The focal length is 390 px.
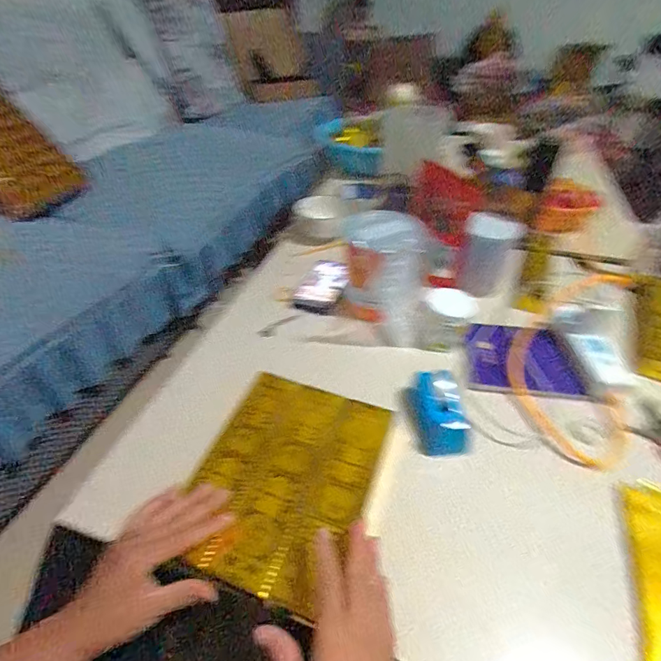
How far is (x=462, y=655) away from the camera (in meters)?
0.370

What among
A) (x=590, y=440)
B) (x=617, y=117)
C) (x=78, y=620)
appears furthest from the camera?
(x=617, y=117)

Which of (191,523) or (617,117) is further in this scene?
(617,117)

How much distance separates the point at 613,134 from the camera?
6.565 feet

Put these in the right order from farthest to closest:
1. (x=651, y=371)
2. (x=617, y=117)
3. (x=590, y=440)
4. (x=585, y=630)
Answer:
(x=617, y=117)
(x=651, y=371)
(x=590, y=440)
(x=585, y=630)

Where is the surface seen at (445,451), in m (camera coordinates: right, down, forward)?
(0.152, 0.160, 0.513)

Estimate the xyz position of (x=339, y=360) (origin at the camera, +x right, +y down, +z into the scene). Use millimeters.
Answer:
(15, 52, 670)

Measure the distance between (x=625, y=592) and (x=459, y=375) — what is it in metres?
0.316

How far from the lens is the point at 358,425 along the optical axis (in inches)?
20.00

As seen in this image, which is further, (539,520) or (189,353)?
(189,353)

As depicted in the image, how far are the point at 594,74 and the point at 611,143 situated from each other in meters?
0.345

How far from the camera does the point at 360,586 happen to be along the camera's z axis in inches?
12.80

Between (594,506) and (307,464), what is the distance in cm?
34.6

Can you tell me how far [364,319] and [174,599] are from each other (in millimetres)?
479

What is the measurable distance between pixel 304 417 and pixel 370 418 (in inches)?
3.49

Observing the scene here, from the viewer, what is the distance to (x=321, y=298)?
2.461 feet

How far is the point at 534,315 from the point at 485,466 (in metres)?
0.322

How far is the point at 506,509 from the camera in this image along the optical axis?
47.2 centimetres

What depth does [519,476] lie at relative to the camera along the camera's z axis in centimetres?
49.0

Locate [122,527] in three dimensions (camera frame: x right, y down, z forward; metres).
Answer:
(-0.222, 0.210, 0.413)

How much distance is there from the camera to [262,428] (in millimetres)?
506

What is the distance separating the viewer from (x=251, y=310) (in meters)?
0.723

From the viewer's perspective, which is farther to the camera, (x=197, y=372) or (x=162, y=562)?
(x=197, y=372)
